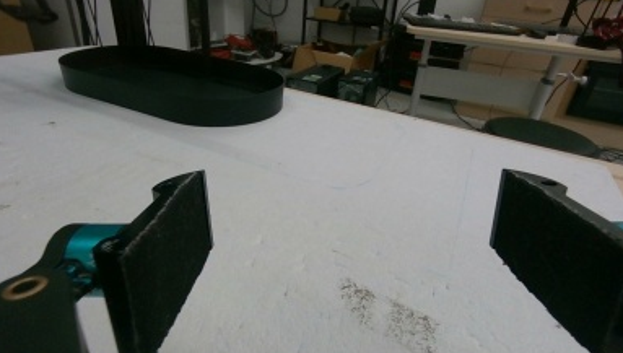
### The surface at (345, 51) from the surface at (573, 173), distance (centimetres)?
264.0 centimetres

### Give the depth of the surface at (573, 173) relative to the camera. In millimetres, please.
327 millimetres

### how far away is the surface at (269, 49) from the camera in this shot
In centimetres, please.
305.0 centimetres

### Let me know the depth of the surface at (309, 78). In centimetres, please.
165.9 centimetres

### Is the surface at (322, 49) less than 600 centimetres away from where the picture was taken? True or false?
true

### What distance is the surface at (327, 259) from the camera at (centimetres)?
20.2 centimetres

